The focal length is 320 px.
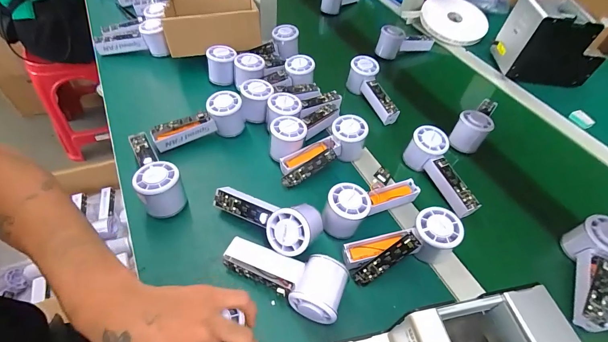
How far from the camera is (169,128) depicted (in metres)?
0.507

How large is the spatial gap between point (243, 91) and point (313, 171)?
19.2 cm

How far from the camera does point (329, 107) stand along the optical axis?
0.569 metres

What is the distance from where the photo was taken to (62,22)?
3.491ft

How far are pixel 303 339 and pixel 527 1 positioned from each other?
0.834 meters

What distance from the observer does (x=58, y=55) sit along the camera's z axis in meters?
1.189

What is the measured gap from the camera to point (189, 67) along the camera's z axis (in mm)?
674

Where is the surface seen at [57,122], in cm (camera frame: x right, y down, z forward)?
(-109.4, -21.3, 139.9)

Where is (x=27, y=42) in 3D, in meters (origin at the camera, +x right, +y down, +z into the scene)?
(-1.005, -0.466, 1.149)

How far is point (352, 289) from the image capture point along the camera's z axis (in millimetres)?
395

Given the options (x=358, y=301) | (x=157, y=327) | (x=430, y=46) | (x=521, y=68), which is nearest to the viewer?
(x=157, y=327)

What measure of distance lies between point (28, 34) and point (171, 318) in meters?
1.359

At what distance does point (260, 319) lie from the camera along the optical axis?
0.373m

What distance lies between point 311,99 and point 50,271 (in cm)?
44.1

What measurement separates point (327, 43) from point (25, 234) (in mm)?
929

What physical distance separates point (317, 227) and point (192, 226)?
17.8cm

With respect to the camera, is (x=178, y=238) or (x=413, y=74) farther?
(x=413, y=74)

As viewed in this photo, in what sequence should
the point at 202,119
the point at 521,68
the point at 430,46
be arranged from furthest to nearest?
1. the point at 430,46
2. the point at 521,68
3. the point at 202,119

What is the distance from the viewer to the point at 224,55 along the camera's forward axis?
2.005 feet

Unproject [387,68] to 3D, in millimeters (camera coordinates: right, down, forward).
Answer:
(210, -257, 794)

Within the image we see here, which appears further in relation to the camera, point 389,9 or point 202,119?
point 389,9

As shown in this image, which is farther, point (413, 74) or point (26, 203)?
point (413, 74)

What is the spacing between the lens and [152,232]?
0.435m
